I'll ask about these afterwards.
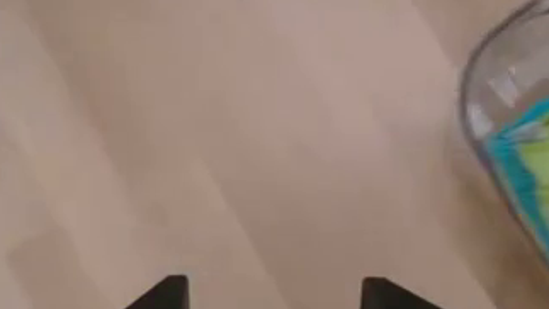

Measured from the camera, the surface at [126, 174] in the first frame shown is 32 cm away.
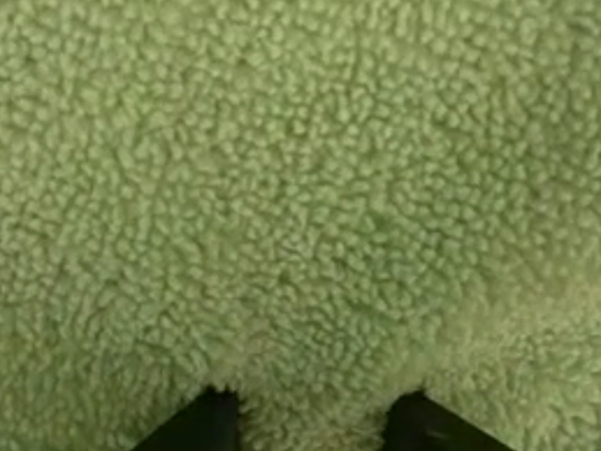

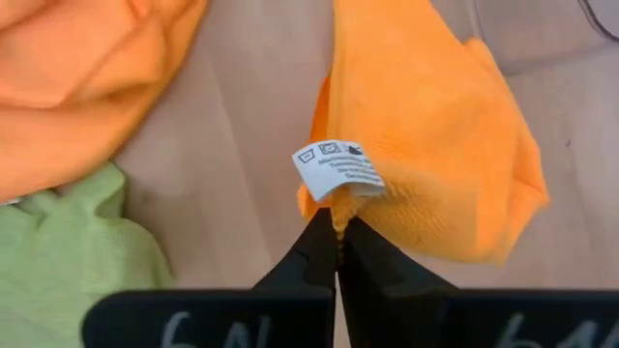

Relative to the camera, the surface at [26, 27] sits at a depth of 24 cm.
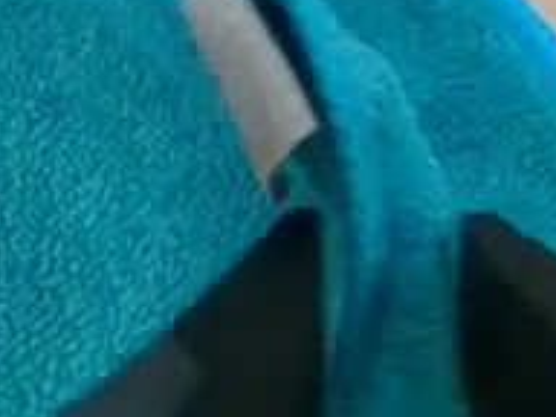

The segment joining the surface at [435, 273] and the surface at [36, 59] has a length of 6 cm.
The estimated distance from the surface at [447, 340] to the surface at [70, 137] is 6 cm.
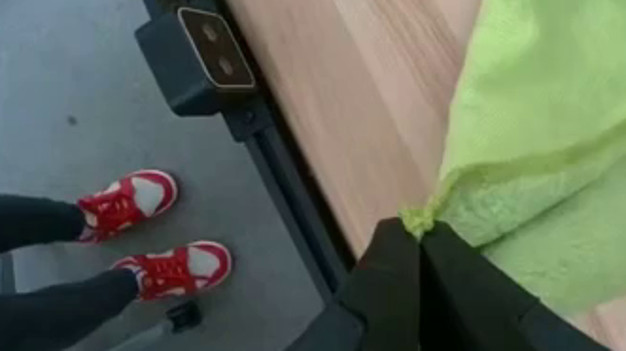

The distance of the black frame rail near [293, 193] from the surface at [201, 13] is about 10 cm.
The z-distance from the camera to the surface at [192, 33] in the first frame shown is 32 cm.
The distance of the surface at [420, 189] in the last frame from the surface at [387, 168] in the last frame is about 2 cm.
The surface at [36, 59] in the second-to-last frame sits 13 cm from the camera.
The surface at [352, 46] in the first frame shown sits 31 cm from the camera.
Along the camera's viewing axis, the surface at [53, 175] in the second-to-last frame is 13 cm out.
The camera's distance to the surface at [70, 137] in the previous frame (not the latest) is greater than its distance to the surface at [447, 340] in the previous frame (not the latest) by 2 cm.
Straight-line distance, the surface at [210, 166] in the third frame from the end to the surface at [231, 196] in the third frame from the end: 3 cm.
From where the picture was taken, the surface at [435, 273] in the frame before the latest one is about 11 cm away.
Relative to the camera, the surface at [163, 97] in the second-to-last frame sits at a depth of 12 cm.
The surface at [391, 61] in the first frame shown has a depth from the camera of 30 cm.
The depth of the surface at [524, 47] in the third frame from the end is 27 cm.
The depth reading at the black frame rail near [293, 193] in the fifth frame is 33 cm.
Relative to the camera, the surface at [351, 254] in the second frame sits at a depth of 10 cm.
